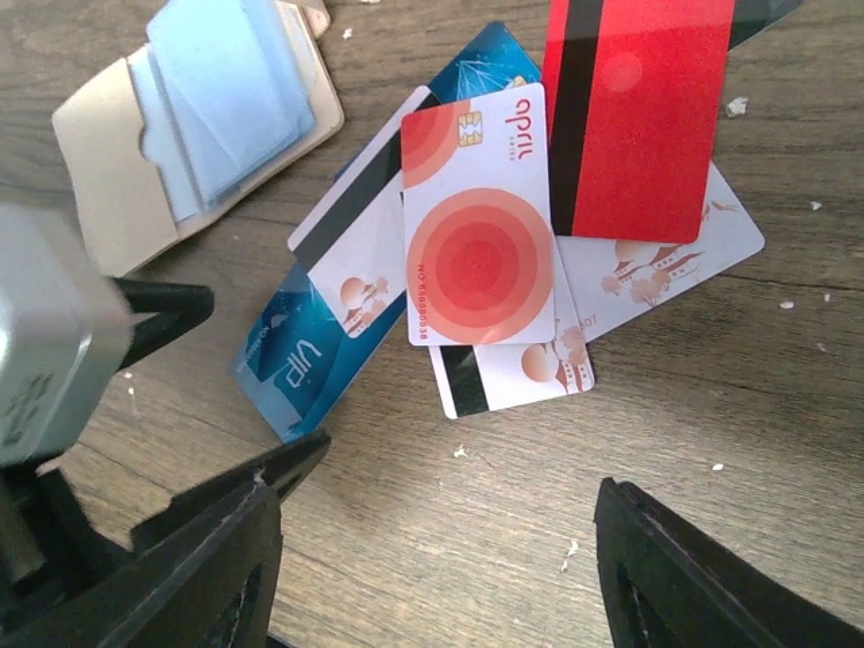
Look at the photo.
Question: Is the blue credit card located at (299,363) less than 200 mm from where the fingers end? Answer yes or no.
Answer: Yes

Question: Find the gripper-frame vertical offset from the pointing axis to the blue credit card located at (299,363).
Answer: Down by 38 mm

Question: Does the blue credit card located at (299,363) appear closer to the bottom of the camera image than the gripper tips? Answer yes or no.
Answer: No

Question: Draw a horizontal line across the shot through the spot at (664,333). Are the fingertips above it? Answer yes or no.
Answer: No

